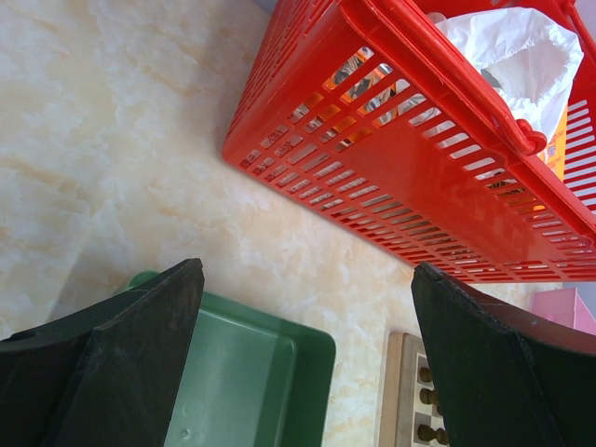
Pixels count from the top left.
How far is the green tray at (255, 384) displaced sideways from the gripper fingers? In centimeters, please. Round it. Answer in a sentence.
The off-center distance of the green tray at (255, 384) from the gripper centerline is 4 cm left.
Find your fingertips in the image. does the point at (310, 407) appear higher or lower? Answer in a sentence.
The point at (310, 407) is lower in the image.
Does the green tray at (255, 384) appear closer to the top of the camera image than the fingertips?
No.
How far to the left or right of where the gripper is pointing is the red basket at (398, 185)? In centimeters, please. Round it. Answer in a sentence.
With respect to the gripper tips, the lateral displacement of the red basket at (398, 185) is 8 cm right.
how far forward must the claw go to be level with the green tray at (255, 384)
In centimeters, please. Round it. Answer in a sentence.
In the pointing direction, the distance still to close between the jaws and the green tray at (255, 384) is 2 cm.
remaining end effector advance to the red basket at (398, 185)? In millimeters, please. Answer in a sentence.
The approach-axis offset between the TCP and the red basket at (398, 185) is 150 mm.
